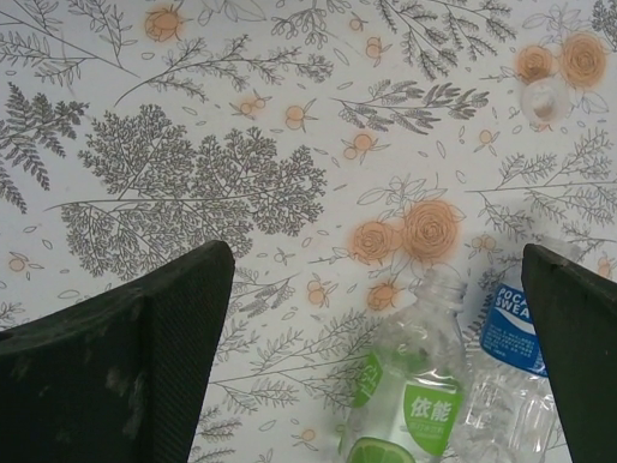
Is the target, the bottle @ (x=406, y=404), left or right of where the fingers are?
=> Right, judging by the image.
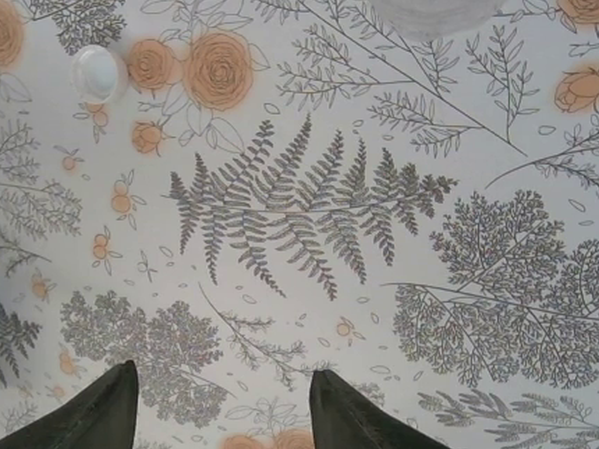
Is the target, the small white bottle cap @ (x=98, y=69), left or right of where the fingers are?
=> Left, judging by the image.
